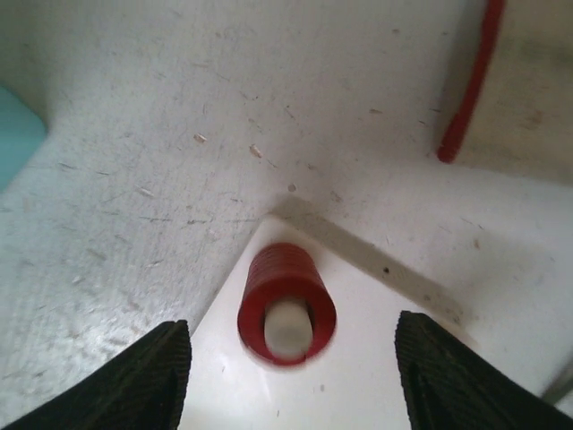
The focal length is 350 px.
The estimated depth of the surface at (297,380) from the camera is 16 cm.
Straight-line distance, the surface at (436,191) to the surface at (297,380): 11 cm.
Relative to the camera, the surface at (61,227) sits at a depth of 16 cm.
